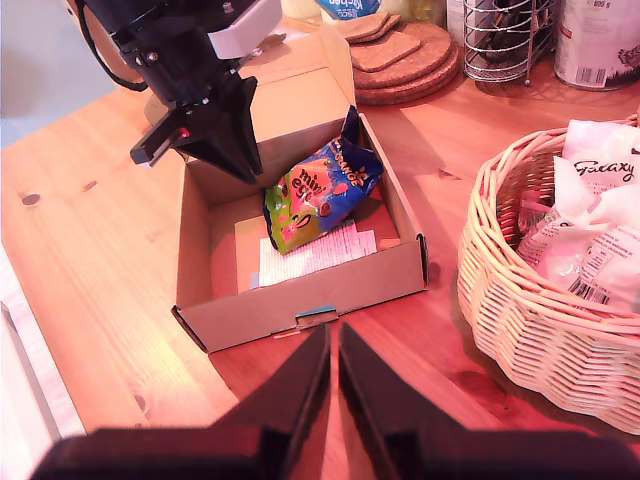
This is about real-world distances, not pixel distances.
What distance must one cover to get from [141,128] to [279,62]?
0.790 ft

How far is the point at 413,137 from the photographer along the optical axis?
544 millimetres

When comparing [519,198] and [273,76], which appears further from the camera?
[273,76]

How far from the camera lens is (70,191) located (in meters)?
0.616

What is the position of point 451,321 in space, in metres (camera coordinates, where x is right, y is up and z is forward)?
(0.099, -0.063, 0.360)

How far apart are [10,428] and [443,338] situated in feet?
1.159

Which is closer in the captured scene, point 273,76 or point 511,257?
point 511,257

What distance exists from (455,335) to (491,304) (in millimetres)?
89

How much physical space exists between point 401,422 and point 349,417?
0.028 metres

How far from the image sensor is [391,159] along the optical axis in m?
0.523

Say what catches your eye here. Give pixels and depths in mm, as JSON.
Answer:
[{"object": "white printed sheet", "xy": [315, 255], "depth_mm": 436}, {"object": "woven basket", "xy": [531, 319], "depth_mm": 243}, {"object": "cardboard box", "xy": [301, 301], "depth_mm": 356}]

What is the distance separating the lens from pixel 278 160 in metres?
0.502

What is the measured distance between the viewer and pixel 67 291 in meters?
0.476

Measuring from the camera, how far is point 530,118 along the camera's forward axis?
1.717 ft

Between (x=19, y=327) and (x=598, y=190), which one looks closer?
(x=598, y=190)

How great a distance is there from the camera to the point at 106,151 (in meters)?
0.677

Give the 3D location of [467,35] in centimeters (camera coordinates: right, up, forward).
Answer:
(18.2, 26.8, 58.9)

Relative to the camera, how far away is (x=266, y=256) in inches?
17.69
